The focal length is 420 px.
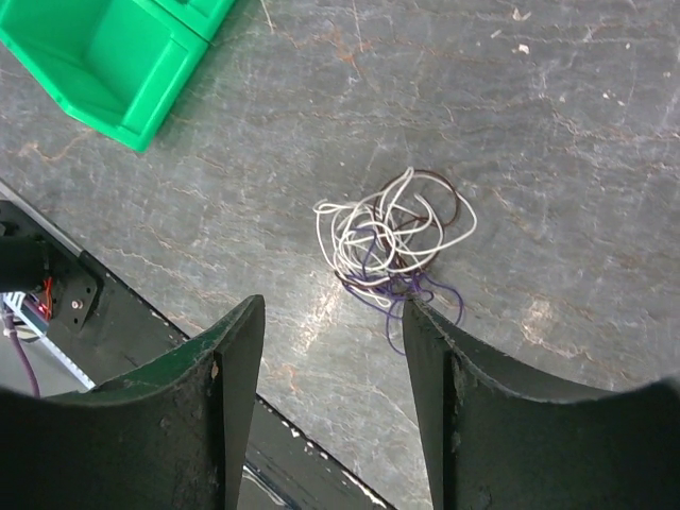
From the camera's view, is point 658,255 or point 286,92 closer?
point 658,255

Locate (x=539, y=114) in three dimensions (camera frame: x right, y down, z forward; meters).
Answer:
(0.141, -0.099, 0.289)

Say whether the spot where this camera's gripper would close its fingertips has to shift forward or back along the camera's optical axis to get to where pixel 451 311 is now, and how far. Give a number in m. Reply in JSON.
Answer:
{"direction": "forward", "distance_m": 0.165}

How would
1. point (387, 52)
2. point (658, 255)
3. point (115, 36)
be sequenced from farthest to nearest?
point (115, 36) → point (387, 52) → point (658, 255)

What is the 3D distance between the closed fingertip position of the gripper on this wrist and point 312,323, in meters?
0.213

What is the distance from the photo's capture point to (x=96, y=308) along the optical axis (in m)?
0.453

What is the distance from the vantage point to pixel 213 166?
394mm

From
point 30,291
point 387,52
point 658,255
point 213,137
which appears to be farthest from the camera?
point 30,291

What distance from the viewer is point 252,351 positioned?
12.6 cm

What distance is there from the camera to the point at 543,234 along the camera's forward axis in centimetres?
29.0

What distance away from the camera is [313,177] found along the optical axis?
35.5 centimetres

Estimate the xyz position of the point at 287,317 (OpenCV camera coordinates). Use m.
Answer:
(-0.045, 0.054, 0.367)

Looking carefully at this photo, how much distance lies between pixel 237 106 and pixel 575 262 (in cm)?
30.9

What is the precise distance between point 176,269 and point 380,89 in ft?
0.842

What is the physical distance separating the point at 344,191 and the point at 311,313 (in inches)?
4.23

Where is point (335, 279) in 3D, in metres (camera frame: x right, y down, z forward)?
(-0.003, 0.020, 0.349)

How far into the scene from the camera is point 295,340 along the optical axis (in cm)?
36.4

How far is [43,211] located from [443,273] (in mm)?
467

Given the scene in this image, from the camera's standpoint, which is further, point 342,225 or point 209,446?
point 342,225

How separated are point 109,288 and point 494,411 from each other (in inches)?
18.44

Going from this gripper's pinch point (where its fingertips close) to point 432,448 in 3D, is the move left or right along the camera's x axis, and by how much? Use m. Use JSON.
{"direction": "right", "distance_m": 0.027}

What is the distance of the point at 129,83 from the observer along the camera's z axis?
0.428 metres

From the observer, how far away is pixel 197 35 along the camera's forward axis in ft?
1.166

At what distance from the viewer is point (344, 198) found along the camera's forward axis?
0.345 m

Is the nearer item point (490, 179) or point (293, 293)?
point (490, 179)

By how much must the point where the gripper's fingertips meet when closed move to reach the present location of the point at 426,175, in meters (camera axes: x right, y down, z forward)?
(0.069, -0.078, 0.163)

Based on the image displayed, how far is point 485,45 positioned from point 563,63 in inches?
2.19
